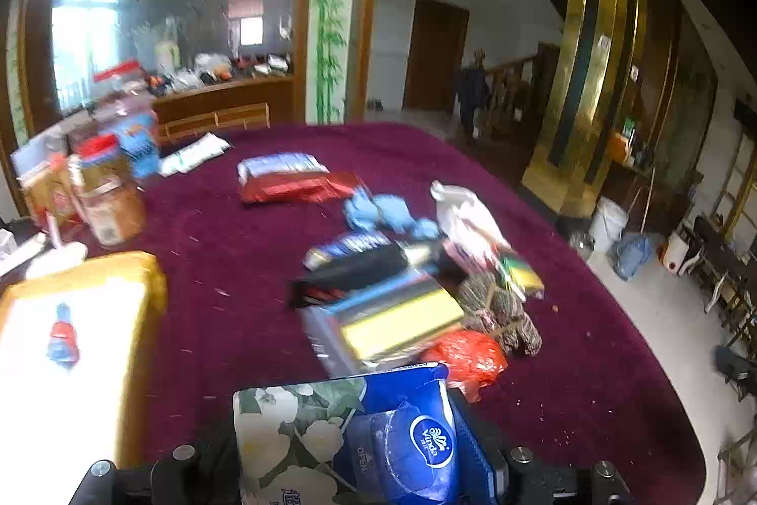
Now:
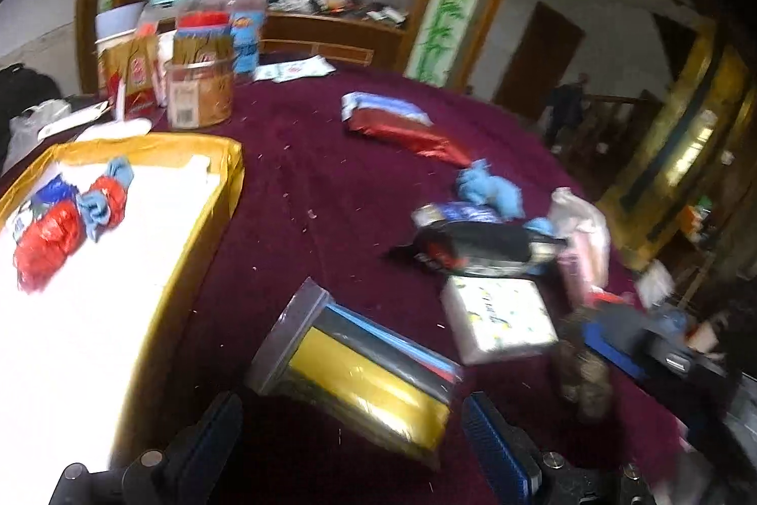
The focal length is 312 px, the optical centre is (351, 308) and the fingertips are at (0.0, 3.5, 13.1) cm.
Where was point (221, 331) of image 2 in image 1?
[170, 407]
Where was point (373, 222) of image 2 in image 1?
[273, 281]
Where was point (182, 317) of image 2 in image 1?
[142, 401]
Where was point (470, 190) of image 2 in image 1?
[355, 219]
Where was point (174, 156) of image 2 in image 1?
[107, 277]
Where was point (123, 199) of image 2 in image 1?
[75, 337]
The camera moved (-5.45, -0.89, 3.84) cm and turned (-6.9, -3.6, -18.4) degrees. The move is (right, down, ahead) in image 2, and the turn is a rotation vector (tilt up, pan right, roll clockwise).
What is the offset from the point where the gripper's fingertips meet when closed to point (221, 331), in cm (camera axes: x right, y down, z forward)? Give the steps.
In image 1: (170, 407)
Lens distortion: too large to triangulate
Estimated depth: about 16.0 cm
Right of the camera: about -7.1 cm
Down from the camera: about 1.2 cm
From the fingertips = (right, down, depth) - fingertips = (-7.1, 1.2, 16.0) - (0.0, 3.5, 13.1) = (-7.1, -2.3, 2.9) cm
Would the fingertips close on that exact spot? no
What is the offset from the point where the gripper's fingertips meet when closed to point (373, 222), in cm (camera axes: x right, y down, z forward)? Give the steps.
In image 1: (273, 281)
Lens distortion: small
Without the rotation = (273, 281) rotated by (6.9, 3.6, 18.4) degrees = (310, 223)
Disparity in x = 310 - 373 = -63 px
Pixels from centre = 310 - 351 = -41 px
Depth = (focal length * move right - pixels from centre * move ahead) / disparity = (312 * (-5.45) - (-41) * 3.84) / (-63) = (-1700.4 - (-157.44)) / (-63) = -1542.96 / (-63) = 24.5 cm
Right of the camera: about 1.8 cm
Down from the camera: about -6.9 cm
From the fingertips = (right, down, depth) - fingertips = (1.8, -6.9, 24.5) - (0.0, 3.5, 13.1) = (1.8, -10.4, 11.4) cm
Would the fingertips close on that exact spot? no
